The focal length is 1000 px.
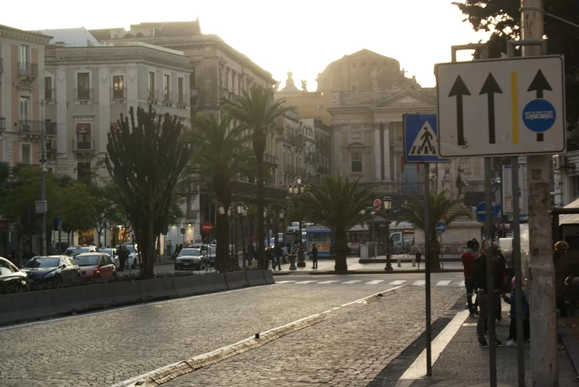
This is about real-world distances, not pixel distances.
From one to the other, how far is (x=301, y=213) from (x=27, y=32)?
986 inches

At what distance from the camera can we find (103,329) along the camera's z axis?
58.6 ft

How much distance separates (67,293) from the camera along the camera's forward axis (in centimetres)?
2272

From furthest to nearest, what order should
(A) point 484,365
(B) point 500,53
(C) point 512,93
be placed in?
(B) point 500,53 → (A) point 484,365 → (C) point 512,93

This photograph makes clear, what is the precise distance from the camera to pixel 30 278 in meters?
32.4

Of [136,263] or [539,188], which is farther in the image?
[136,263]

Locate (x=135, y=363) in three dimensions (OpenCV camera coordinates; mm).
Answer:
(-1971, 2174, 12727)

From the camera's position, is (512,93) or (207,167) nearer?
(512,93)

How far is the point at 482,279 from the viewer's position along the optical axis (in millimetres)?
14742

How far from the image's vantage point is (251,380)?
1127cm

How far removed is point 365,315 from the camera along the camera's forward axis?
69.7 ft

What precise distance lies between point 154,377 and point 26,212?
1105 inches

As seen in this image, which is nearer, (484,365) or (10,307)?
(484,365)

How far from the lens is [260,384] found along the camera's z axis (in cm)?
1095

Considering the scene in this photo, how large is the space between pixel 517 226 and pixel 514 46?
1485 millimetres

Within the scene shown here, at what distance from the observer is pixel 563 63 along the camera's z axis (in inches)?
285

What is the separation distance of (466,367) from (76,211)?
52.4 metres

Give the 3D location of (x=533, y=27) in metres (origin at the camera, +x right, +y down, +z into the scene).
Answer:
(1.92, -1.31, 7.83)

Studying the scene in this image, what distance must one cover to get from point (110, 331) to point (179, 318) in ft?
9.66

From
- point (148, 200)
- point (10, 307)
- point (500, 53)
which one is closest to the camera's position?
point (10, 307)

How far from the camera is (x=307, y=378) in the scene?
37.7 feet

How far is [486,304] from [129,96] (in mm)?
67552

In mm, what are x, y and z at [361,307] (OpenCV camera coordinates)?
(1754, 2758, 24078)
